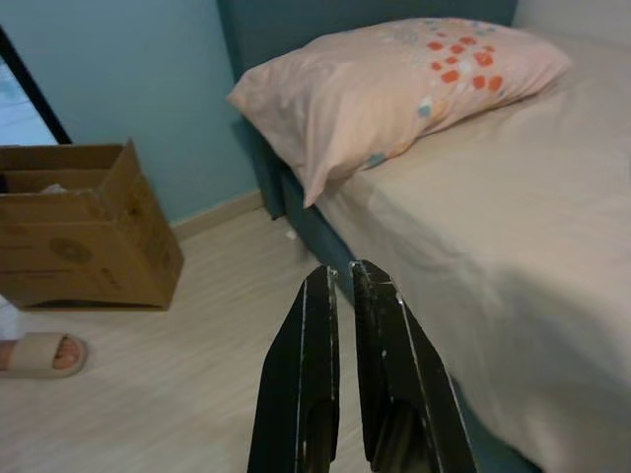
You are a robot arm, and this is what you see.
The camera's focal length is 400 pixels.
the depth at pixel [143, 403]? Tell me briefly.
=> Roughly 0.881 m.
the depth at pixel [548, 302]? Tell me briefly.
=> Roughly 0.478 m.
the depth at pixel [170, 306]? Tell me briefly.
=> Roughly 1.036 m.
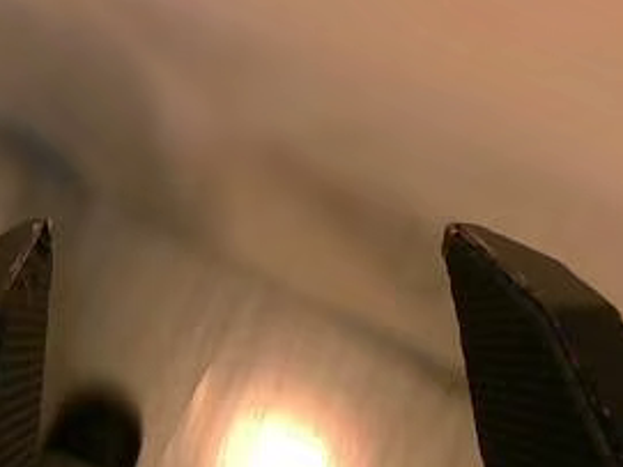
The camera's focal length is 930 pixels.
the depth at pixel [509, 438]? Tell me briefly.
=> Roughly 0.099 m.
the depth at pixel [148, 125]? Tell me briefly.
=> Roughly 0.385 m.
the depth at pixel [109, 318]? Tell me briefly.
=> Roughly 0.678 m.
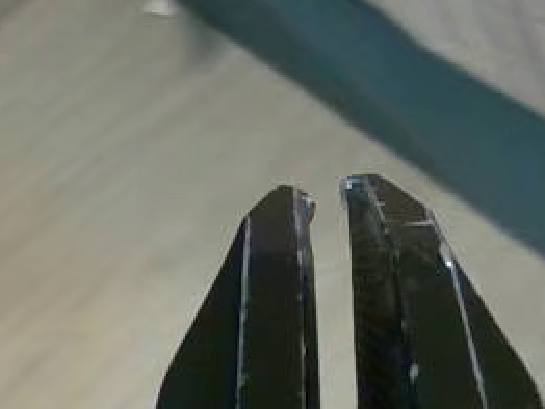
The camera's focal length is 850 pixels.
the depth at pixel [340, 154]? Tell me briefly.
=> Roughly 0.806 m.
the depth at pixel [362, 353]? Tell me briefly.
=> Roughly 0.087 m.
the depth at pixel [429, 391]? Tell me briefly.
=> Roughly 0.072 m.
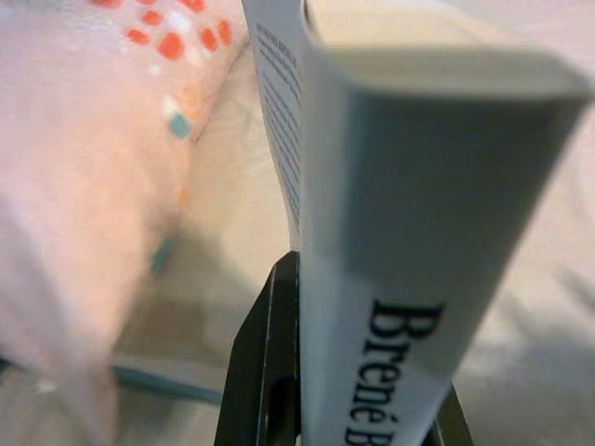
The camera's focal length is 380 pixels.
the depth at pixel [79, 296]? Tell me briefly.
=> Roughly 0.267 m.
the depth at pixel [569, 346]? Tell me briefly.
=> Roughly 0.298 m.
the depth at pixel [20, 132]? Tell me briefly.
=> Roughly 0.276 m.
